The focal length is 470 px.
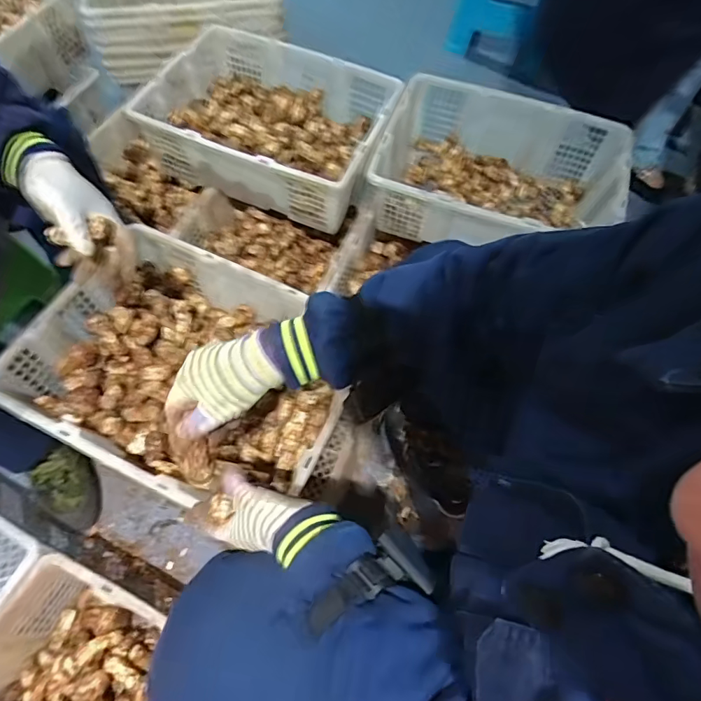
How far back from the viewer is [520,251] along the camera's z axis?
16.16 inches

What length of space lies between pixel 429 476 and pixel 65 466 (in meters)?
0.660

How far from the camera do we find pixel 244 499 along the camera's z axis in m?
0.476

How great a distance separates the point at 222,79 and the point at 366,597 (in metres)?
1.204

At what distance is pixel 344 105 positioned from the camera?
1.135m

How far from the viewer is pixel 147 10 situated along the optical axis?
1125mm

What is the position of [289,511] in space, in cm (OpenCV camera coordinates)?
(-6.1, 16.1, 46.6)

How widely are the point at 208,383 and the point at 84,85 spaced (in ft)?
4.114

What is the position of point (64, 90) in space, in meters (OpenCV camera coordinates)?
(-0.769, -0.699, 1.256)

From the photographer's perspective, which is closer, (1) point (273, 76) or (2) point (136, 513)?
(2) point (136, 513)

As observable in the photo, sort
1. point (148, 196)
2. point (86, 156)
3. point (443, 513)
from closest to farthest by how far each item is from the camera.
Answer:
point (86, 156) < point (443, 513) < point (148, 196)

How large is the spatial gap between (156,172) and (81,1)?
411 millimetres

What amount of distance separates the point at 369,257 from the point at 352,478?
47.9 cm

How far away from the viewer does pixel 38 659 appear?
0.744 metres

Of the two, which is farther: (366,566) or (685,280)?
(366,566)

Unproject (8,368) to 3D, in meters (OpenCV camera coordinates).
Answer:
(-0.504, 0.026, 0.688)

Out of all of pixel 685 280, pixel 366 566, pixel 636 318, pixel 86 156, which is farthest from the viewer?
pixel 86 156

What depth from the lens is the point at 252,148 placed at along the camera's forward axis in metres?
0.990

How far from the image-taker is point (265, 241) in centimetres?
106.1

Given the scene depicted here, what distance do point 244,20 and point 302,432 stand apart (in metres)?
1.079

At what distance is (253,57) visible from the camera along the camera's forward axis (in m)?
1.121

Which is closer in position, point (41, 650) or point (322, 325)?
point (322, 325)

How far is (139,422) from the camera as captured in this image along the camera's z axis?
2.370ft
